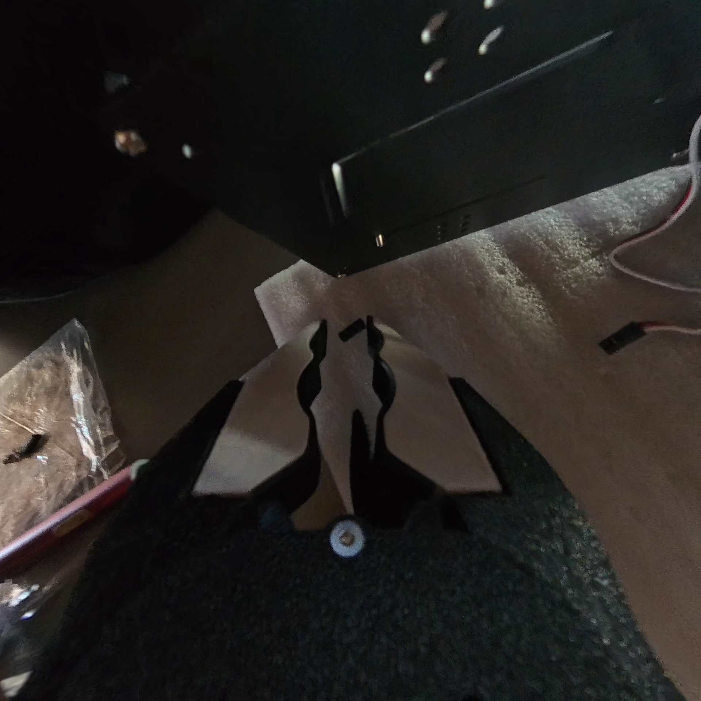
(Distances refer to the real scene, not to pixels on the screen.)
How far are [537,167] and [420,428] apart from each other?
4.02 inches

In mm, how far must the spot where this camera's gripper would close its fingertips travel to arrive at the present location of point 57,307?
267

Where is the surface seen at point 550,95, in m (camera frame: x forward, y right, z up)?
(0.072, 0.049, 0.062)

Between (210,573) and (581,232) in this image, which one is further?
(581,232)

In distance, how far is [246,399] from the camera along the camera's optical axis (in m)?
0.086

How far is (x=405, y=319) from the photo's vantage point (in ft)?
0.519

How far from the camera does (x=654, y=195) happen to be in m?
0.134

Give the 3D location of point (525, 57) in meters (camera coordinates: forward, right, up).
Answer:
(0.060, 0.036, 0.060)

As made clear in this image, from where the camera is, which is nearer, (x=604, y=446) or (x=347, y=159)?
(x=347, y=159)

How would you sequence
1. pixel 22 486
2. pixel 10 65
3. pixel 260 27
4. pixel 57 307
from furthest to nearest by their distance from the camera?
pixel 57 307
pixel 22 486
pixel 10 65
pixel 260 27

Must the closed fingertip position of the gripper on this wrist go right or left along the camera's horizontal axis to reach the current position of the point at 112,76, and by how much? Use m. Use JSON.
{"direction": "left", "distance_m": 0.118}

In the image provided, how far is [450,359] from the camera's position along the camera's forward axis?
14.8 centimetres

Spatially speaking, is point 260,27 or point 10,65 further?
point 10,65

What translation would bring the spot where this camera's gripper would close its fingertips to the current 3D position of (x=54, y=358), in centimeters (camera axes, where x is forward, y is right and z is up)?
(8.3, -23.6, -2.1)

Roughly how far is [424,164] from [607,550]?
0.159m

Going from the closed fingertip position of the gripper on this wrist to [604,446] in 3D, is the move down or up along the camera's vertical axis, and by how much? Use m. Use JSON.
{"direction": "down", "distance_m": 0.055}

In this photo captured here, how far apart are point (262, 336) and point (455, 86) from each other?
0.503 feet

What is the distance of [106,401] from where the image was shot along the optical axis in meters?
0.213

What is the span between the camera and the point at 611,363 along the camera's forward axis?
0.127 metres

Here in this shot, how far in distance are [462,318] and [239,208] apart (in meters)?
0.112

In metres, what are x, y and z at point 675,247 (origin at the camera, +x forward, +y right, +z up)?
(0.128, 0.141, 0.045)

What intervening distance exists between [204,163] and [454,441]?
89mm

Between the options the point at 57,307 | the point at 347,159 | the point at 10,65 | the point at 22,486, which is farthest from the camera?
the point at 57,307

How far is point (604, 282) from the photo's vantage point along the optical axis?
134 mm

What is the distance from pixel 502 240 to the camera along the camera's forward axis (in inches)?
5.94

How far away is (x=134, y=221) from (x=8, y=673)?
304 millimetres

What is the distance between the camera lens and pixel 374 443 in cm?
15.2
